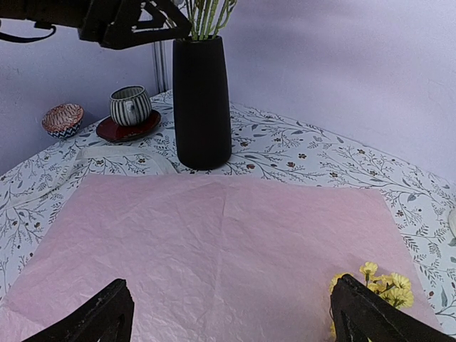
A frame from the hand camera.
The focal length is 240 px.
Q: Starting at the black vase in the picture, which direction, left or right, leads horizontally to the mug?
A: left
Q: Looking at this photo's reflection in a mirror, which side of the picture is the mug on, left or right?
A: right
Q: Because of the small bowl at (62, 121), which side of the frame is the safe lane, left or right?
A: right
